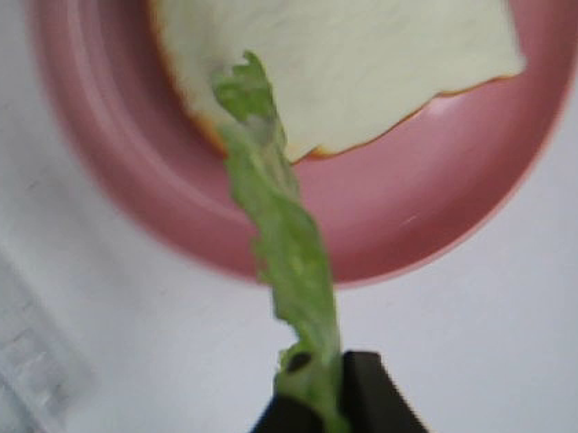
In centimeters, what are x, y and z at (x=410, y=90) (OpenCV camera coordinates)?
(4.7, -4.9, 26.1)

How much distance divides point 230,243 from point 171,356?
5.9 cm

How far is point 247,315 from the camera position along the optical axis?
0.955 ft

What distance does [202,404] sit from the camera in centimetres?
29.2

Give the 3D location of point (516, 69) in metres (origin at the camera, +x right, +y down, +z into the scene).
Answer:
(0.092, -0.060, 0.272)

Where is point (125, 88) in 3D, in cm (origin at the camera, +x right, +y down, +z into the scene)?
(-6.0, -4.8, 25.9)

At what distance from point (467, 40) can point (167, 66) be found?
11.6 centimetres

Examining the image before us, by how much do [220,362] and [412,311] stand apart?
89 mm

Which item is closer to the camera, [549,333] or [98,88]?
[98,88]

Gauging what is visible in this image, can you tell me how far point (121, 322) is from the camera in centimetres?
28.0

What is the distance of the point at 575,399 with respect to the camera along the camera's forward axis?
33.6 centimetres

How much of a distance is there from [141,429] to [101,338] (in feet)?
0.14

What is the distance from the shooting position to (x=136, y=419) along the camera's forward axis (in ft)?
0.94

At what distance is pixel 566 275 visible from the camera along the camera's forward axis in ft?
1.06

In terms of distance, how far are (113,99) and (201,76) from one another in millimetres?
35

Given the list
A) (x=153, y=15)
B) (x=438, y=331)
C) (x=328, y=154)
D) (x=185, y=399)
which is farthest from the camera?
(x=438, y=331)

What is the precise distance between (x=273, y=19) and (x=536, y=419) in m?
0.23

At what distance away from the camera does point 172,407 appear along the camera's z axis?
0.950 ft

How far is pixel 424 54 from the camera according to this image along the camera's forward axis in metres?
0.26

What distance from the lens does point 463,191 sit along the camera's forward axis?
285 millimetres

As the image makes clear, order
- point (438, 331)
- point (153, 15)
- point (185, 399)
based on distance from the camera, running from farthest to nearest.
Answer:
point (438, 331) → point (185, 399) → point (153, 15)

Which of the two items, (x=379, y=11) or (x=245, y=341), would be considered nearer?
(x=379, y=11)

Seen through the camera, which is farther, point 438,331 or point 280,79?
point 438,331
